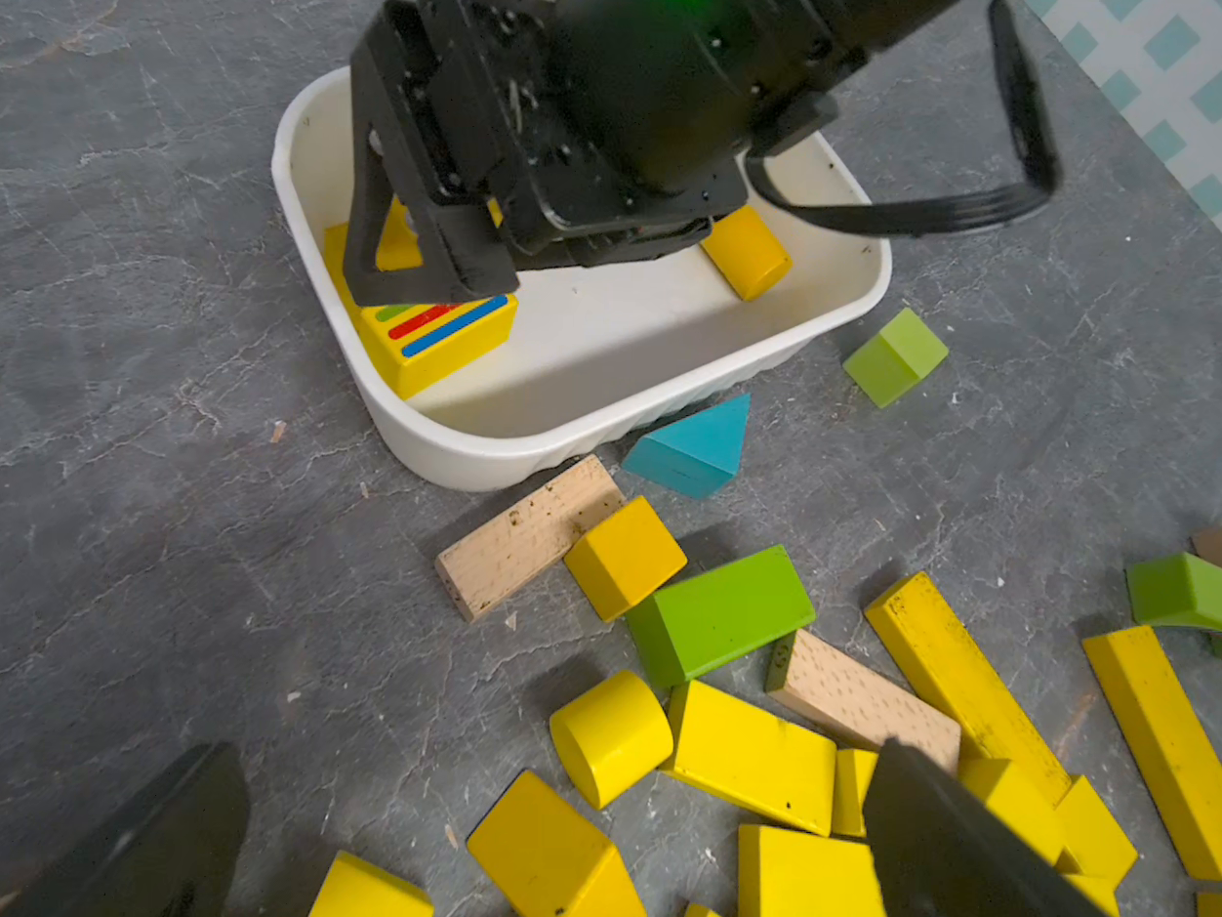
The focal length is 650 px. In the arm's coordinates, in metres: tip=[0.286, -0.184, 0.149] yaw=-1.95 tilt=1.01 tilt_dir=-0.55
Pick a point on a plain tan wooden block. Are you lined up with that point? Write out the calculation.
Plain tan wooden block: pixel (492, 563)
Where the gripper would land if it went straight down: (433, 800)
Gap right in the image ≈ 0.013 m
Gap up in the image ≈ 0.069 m
Image right, in the arm's axes = (cos(yaw), sin(yaw)) = (cos(-1.95), sin(-1.95)) = (-0.370, -0.929)
Image up, in the arm's axes = (-sin(yaw), cos(yaw)) = (0.929, -0.370)
Move = gap right × image right + gap up × image up = 0.013 × (-0.370, -0.929) + 0.069 × (0.929, -0.370) = (0.059, -0.038) m
Goal = tip + move = (0.286, -0.184) + (0.059, -0.038) = (0.345, -0.222) m
Length of the move = √(0.059² + (-0.038)²) = 0.070 m
Lined up (within 0.02 m)? 0.070 ≥ 0.02, so no
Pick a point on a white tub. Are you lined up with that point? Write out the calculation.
White tub: pixel (634, 340)
Where the gripper would land if it went straight down: (433, 800)
Gap right in the image ≈ 0.078 m
Gap up in the image ≈ 0.177 m
Image right, in the arm's axes = (cos(yaw), sin(yaw)) = (cos(-1.95), sin(-1.95)) = (-0.370, -0.929)
Image up, in the arm's axes = (-sin(yaw), cos(yaw)) = (0.929, -0.370)
Move = gap right × image right + gap up × image up = 0.078 × (-0.370, -0.929) + 0.177 × (0.929, -0.370) = (0.136, -0.138) m
Goal = tip + move = (0.286, -0.184) + (0.136, -0.138) = (0.422, -0.322) m
Length of the move = √(0.136² + (-0.138)²) = 0.194 m
Lined up (within 0.02 m)? 0.194 ≥ 0.02, so no
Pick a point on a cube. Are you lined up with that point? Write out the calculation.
Cube: pixel (895, 360)
Where the gripper would land if it went straight down: (433, 800)
Gap right in the image ≈ 0.205 m
Gap up in the image ≈ 0.175 m
Image right, in the arm's axes = (cos(yaw), sin(yaw)) = (cos(-1.95), sin(-1.95)) = (-0.370, -0.929)
Image up, in the arm's axes = (-sin(yaw), cos(yaw)) = (0.929, -0.370)
Move = gap right × image right + gap up × image up = 0.205 × (-0.370, -0.929) + 0.175 × (0.929, -0.370) = (0.087, -0.255) m
Goal = tip + move = (0.286, -0.184) + (0.087, -0.255) = (0.373, -0.439) m
Length of the move = √(0.087² + (-0.255)²) = 0.269 m
Lined up (within 0.02 m)? 0.269 ≥ 0.02, so no
